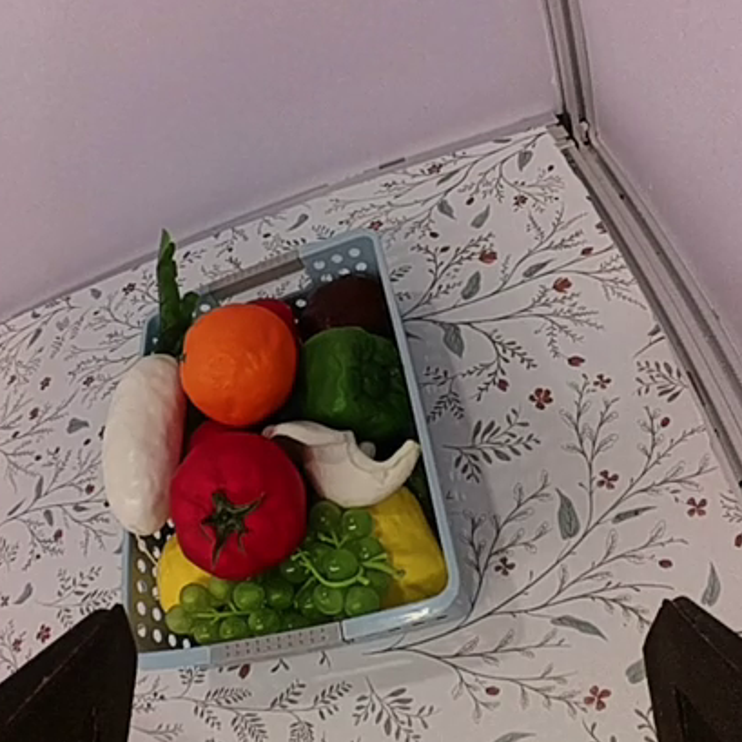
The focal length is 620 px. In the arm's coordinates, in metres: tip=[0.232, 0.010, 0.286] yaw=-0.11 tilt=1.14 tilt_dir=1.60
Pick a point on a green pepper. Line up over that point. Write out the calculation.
Green pepper: at (352, 387)
Where the gripper would land: (533, 710)
Error right in the image ≈ -0.076 m
Error up in the image ≈ 0.183 m
Image right, in the arm's axes = (cos(yaw), sin(yaw)) = (cos(-0.11), sin(-0.11)) = (0.994, -0.110)
Image up, in the arm's axes = (-sin(yaw), cos(yaw)) = (0.110, 0.994)
Move = error right × image right + error up × image up = -0.076 × (0.994, -0.110) + 0.183 × (0.110, 0.994) = (-0.055, 0.190) m
Target = tip + move = (0.232, 0.010) + (-0.055, 0.190) = (0.177, 0.200) m
Length of the move = √((-0.055)² + 0.190²) = 0.198 m
Lined up before the move (within 0.02 m)? 0.198 ≥ 0.02, so no
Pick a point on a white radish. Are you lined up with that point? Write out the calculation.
White radish: at (147, 407)
Where the gripper would land: (533, 710)
Error right in the image ≈ -0.207 m
Error up in the image ≈ 0.178 m
Image right, in the arm's axes = (cos(yaw), sin(yaw)) = (cos(-0.11), sin(-0.11)) = (0.994, -0.110)
Image up, in the arm's axes = (-sin(yaw), cos(yaw)) = (0.110, 0.994)
Move = error right × image right + error up × image up = -0.207 × (0.994, -0.110) + 0.178 × (0.110, 0.994) = (-0.186, 0.200) m
Target = tip + move = (0.232, 0.010) + (-0.186, 0.200) = (0.046, 0.210) m
Length of the move = √((-0.186)² + 0.200²) = 0.273 m
Lined up (within 0.02 m)? 0.273 ≥ 0.02, so no
